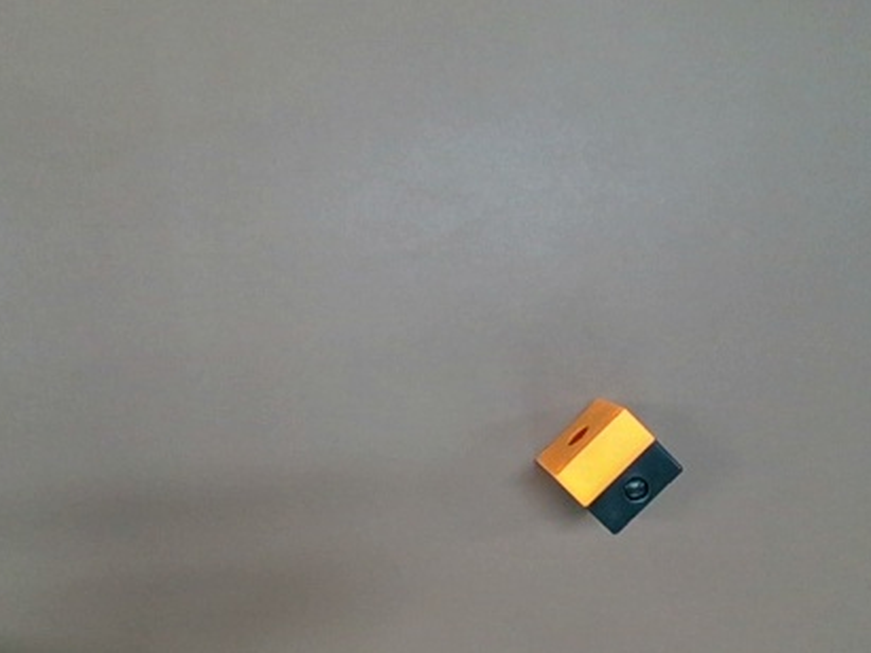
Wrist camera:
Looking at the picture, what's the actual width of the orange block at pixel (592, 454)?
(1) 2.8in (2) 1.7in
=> 1
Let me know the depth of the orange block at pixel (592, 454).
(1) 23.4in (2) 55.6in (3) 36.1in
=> 1
